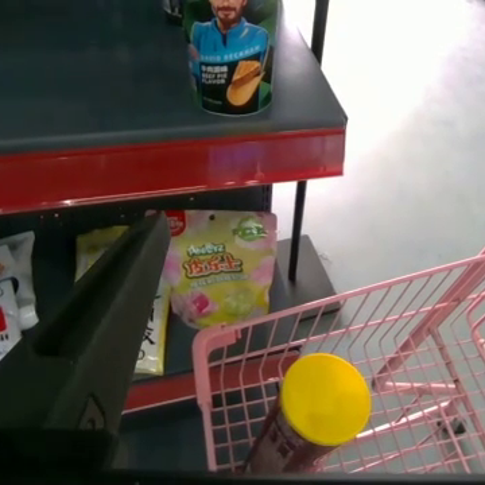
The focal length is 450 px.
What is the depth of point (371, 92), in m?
2.10
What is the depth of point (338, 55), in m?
2.26
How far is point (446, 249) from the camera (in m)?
1.55
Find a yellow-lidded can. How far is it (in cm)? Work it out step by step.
Location: (318, 418)
Endpoints: (275, 406), (350, 440)
Size in pixels = sqrt((350 - 275)**2 + (440 - 406)**2) = 82 px
Physical size ~ 5.8 cm
Depth = focal length * physical size / size in pixels = 450 * 5.8 / 82 = 31.8 cm
